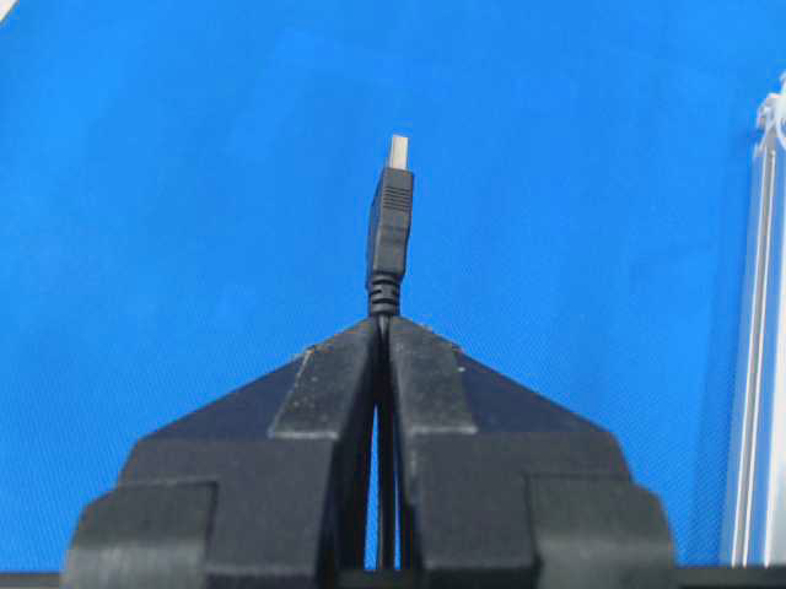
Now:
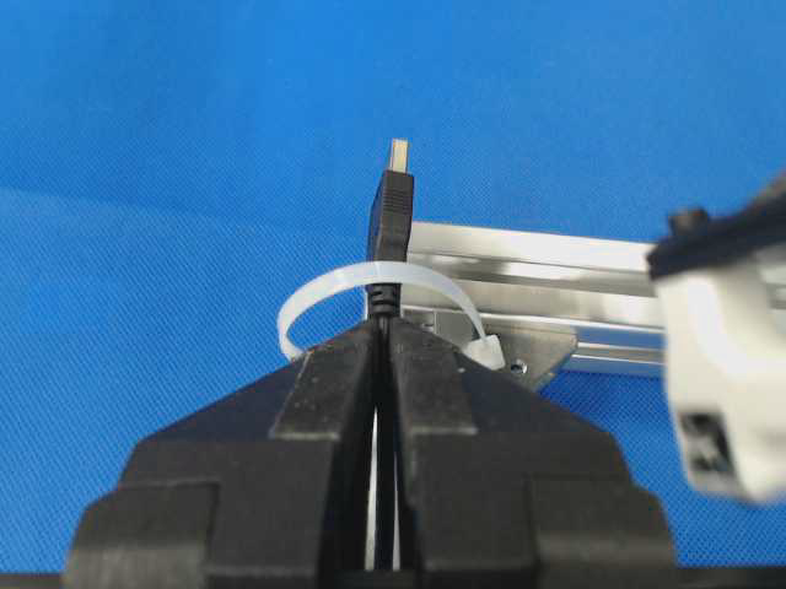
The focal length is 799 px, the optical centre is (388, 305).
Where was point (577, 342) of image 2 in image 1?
out of view
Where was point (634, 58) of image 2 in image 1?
out of view
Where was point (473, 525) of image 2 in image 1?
on the gripper
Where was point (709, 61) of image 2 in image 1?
out of view
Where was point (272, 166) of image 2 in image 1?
[691, 30]
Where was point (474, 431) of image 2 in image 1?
on the gripper
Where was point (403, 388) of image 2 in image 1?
on the gripper
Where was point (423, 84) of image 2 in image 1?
out of view
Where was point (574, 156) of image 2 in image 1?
out of view
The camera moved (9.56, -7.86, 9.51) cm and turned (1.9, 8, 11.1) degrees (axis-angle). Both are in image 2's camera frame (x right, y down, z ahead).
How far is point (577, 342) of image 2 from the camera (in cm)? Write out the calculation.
In image 1: out of view, so can't triangulate
Depth ≈ 21.5 cm
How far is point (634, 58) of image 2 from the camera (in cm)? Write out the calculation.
In image 1: out of view, so can't triangulate
Depth ≈ 30.7 cm
